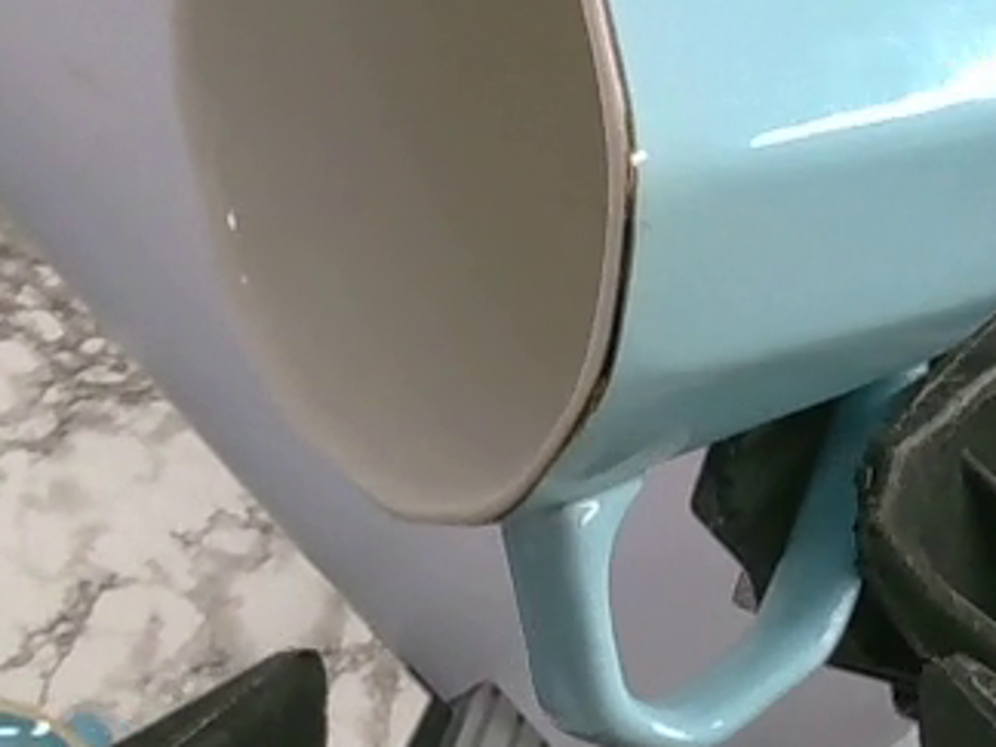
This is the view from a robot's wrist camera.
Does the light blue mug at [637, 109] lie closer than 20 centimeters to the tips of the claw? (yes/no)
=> Yes
